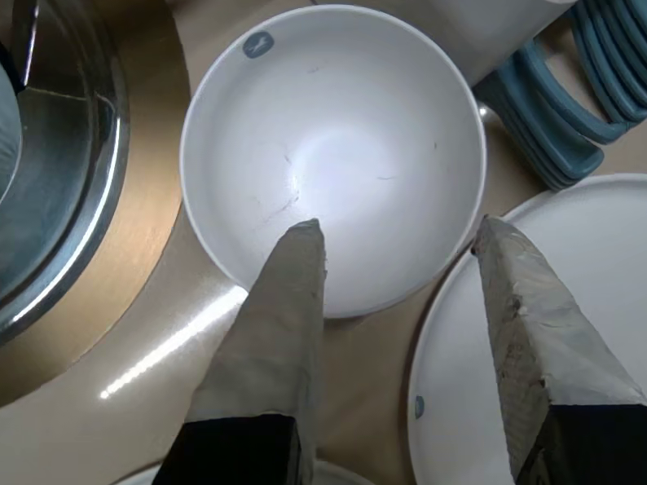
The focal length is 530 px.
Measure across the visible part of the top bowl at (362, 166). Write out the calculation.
Real size ≈ 11.3 cm
Edges: (187, 116), (481, 200)
Apparent size = √((481 - 187)² + (200 - 116)²) = 306 px
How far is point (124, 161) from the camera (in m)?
0.261
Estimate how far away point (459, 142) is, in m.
0.199
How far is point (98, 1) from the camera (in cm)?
26.2
